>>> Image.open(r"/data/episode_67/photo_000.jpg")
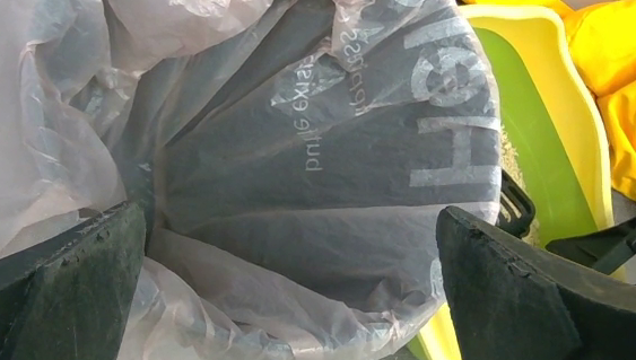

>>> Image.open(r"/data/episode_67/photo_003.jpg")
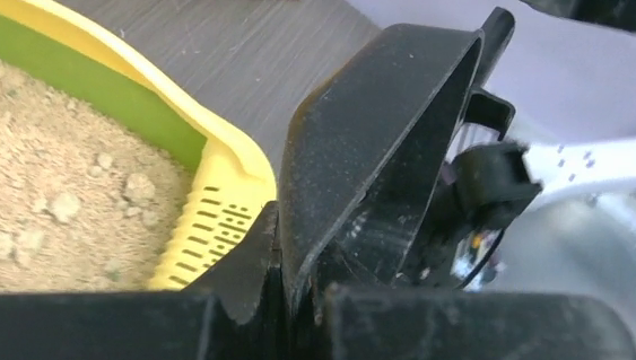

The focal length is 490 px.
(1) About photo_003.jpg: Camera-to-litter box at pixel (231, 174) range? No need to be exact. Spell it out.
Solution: Four hundred twenty-two millimetres.
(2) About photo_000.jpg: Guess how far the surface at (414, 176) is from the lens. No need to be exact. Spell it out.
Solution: Two hundred sixty-nine millimetres.
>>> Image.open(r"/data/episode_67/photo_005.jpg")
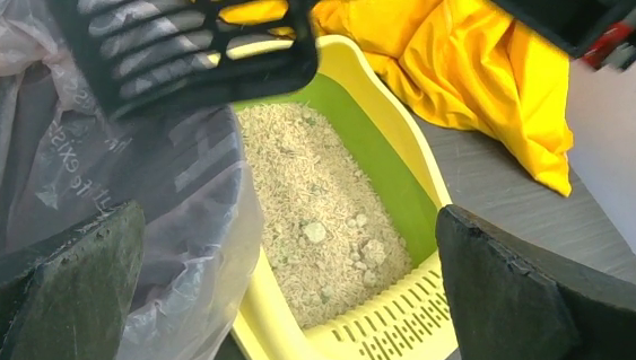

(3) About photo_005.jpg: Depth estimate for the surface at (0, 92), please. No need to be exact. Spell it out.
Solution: Two hundred eighty-eight millimetres.
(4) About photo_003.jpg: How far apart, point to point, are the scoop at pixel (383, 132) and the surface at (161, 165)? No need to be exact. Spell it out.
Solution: Four hundred eight millimetres.
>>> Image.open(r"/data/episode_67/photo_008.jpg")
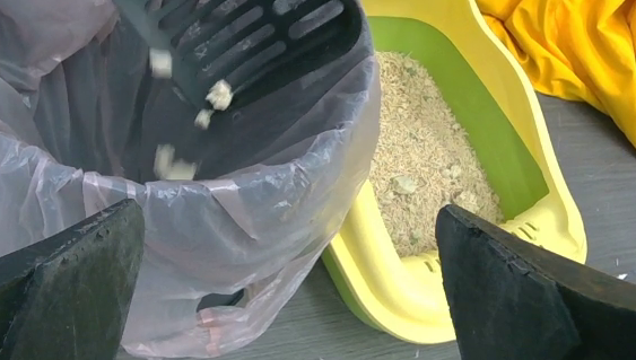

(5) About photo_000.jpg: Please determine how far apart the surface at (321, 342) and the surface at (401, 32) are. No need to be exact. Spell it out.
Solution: One hundred seventy-three millimetres.
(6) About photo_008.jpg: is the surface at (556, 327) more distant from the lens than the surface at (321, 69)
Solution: No.
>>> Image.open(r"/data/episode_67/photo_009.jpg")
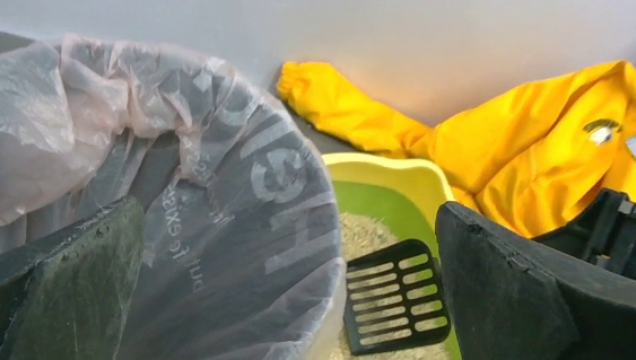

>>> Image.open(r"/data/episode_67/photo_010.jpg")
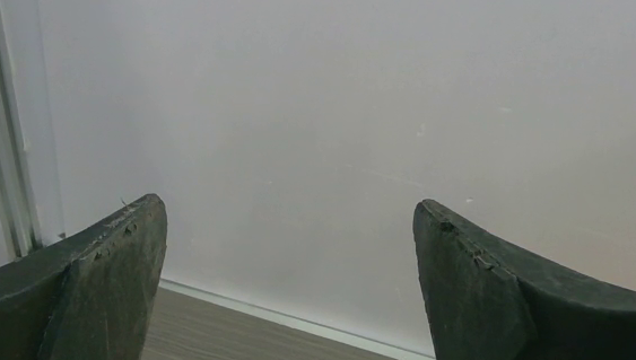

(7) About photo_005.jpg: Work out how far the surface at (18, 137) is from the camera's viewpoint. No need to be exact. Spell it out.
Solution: Three hundred eight millimetres.
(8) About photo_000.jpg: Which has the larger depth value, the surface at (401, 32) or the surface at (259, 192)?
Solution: The surface at (259, 192).
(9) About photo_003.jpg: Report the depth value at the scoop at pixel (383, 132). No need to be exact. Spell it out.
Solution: One hundred four millimetres.
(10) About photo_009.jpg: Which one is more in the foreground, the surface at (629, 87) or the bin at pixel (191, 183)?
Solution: The bin at pixel (191, 183).
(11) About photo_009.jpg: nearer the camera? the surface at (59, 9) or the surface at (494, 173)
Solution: The surface at (59, 9).
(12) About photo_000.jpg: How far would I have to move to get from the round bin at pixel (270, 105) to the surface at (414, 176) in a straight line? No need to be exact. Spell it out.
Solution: Ninety-six millimetres.
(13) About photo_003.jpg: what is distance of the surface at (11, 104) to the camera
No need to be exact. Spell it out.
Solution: Four hundred twenty-three millimetres.
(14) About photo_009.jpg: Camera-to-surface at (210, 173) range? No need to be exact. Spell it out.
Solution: Three hundred twenty-five millimetres.
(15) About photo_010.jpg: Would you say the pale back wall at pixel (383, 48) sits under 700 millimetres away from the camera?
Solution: Yes.
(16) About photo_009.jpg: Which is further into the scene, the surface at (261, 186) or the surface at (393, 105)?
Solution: The surface at (393, 105).
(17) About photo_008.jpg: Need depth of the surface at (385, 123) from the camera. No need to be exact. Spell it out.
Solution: Five hundred eighty-one millimetres.
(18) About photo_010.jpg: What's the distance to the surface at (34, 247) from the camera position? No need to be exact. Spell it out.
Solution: Six hundred fourteen millimetres.
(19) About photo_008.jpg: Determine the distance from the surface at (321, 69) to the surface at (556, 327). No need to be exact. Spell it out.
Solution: Two hundred twenty-eight millimetres.
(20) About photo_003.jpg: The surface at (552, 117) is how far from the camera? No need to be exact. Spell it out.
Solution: Eight hundred eleven millimetres.
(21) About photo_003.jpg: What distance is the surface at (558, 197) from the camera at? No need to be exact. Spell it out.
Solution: Five hundred twenty-six millimetres.
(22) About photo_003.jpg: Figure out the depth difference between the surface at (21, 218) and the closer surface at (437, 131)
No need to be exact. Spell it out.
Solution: Two hundred twenty-two millimetres.
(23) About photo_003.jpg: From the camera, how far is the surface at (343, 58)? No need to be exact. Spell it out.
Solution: Seven hundred two millimetres.
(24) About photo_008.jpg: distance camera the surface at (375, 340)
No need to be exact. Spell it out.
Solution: Four hundred seventy millimetres.
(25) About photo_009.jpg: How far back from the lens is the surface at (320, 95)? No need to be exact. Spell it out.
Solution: Seven hundred forty-two millimetres.
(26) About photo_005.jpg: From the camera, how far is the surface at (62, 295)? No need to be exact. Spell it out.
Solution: Ninety-seven millimetres.
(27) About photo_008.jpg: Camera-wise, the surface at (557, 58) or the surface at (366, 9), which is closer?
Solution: The surface at (366, 9).
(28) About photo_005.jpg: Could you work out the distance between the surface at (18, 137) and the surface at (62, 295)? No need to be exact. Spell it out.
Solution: Two hundred sixty-one millimetres.
